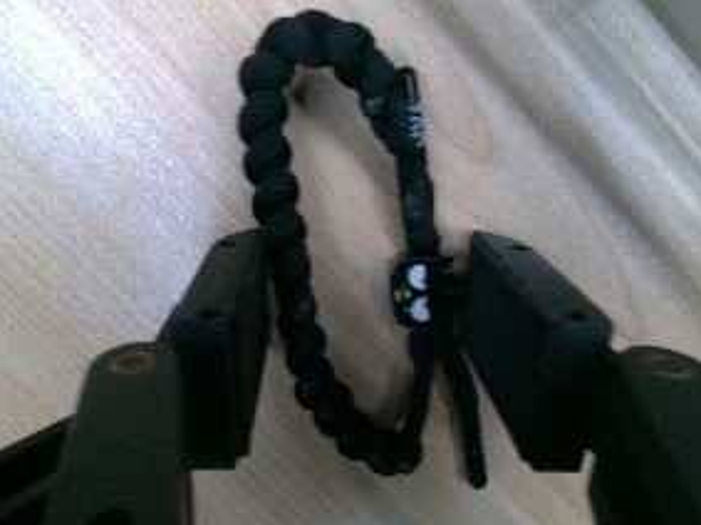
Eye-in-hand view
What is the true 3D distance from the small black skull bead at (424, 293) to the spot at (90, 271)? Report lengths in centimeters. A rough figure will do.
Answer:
7 cm
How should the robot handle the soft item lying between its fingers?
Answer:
Close the fingers gently around the cord and lift it slowly so it doesn't slip out.
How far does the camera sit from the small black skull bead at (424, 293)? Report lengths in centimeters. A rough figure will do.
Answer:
9 cm
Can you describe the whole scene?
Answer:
A black braided cord bracelet lies in a long loop on a pale wood-grain surface. It has a small black bead with a white-eyed face on one side, and a loose cord end sticks out below it. Two dark gripper fingers reach in from the left and right.
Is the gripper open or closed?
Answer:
It is open.
